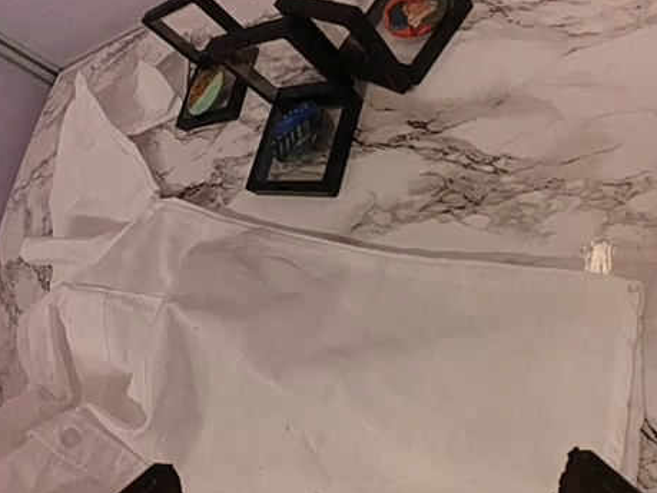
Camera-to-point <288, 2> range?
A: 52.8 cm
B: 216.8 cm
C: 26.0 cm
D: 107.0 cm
C
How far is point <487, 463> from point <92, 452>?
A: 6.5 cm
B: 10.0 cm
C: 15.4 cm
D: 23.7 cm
D
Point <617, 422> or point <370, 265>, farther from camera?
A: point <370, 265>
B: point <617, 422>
A
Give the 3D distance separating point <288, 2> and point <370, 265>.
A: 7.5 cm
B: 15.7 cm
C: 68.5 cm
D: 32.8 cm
B
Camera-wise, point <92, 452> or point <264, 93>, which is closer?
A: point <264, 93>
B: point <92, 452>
B
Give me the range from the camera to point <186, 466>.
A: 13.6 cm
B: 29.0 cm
B
